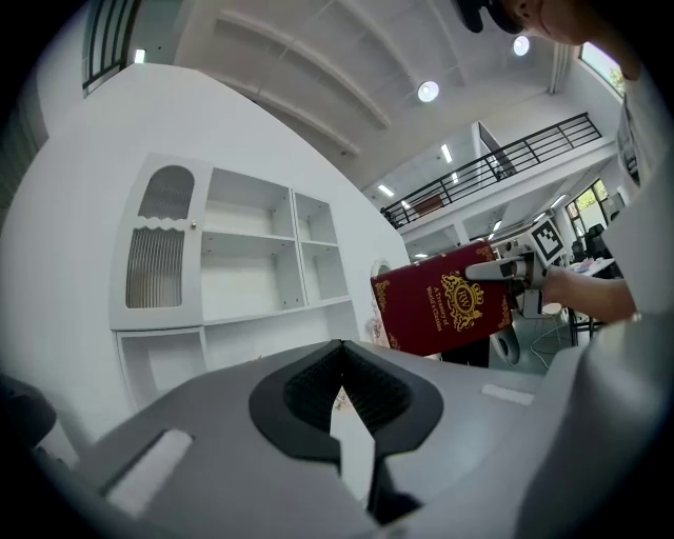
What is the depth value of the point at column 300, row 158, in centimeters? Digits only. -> 133.6
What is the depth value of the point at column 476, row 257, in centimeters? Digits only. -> 21.9
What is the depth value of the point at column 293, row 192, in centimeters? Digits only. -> 79.9
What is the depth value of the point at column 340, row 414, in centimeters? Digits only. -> 72.5
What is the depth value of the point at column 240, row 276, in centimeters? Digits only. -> 71.1
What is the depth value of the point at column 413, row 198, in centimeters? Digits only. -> 474.2
